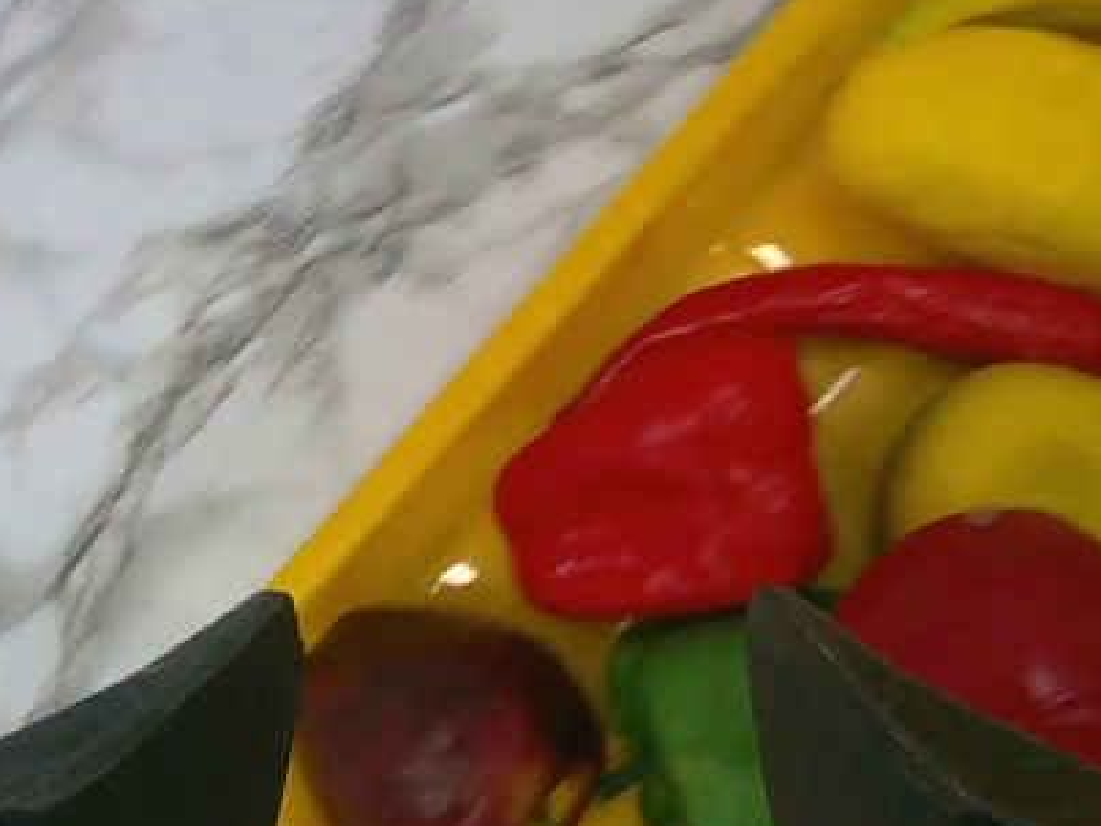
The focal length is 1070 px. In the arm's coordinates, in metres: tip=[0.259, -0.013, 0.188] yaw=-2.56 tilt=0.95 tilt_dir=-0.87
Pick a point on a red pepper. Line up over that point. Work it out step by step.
Red pepper: at (669, 497)
Going straight down, the gripper lands at: (619, 587)
Offset right in the image ≈ 0.013 m
Offset up in the image ≈ 0.021 m
Image right, in the arm's axes = (cos(yaw), sin(yaw)) = (cos(-2.56), sin(-2.56)) = (-0.836, -0.549)
Image up, in the arm's axes = (-sin(yaw), cos(yaw)) = (0.549, -0.836)
Move = offset right · image right + offset up · image up = 0.013 · (-0.836, -0.549) + 0.021 · (0.549, -0.836) = (0.001, -0.025) m
Goal = tip + move = (0.259, -0.013) + (0.001, -0.025) = (0.260, -0.038) m
Distance to move = √(0.001² + (-0.025)²) = 0.025 m
Lined up before moving (within 0.02 m)? 0.025 ≥ 0.02, so no
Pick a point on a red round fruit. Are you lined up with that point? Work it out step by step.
Red round fruit: at (1001, 606)
Going straight down, the gripper lands at: (619, 587)
Offset right in the image ≈ 0.077 m
Offset up in the image ≈ -0.001 m
Image right, in the arm's axes = (cos(yaw), sin(yaw)) = (cos(-2.56), sin(-2.56)) = (-0.836, -0.549)
Image up, in the arm's axes = (-sin(yaw), cos(yaw)) = (0.549, -0.836)
Move = offset right · image right + offset up · image up = 0.077 · (-0.836, -0.549) + (-0.001) · (0.549, -0.836) = (-0.065, -0.041) m
Goal = tip + move = (0.259, -0.013) + (-0.065, -0.041) = (0.194, -0.054) m
Distance to move = √((-0.065)² + (-0.041)²) = 0.077 m
Lined up (within 0.02 m)? 0.077 ≥ 0.02, so no
